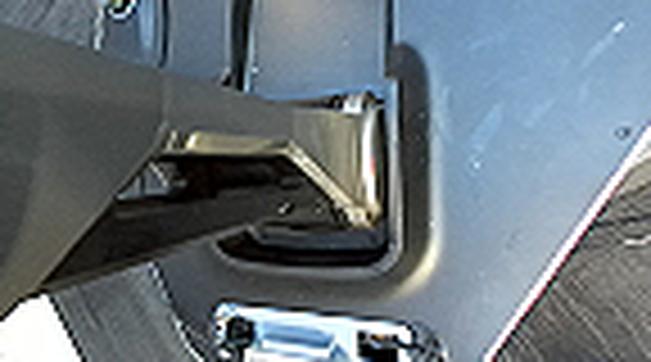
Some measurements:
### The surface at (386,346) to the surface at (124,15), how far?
0.545 meters

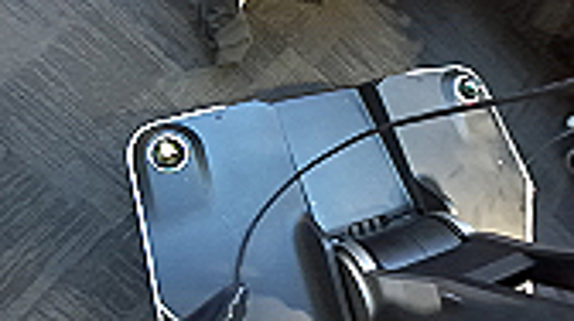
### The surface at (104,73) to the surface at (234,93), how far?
0.281 meters

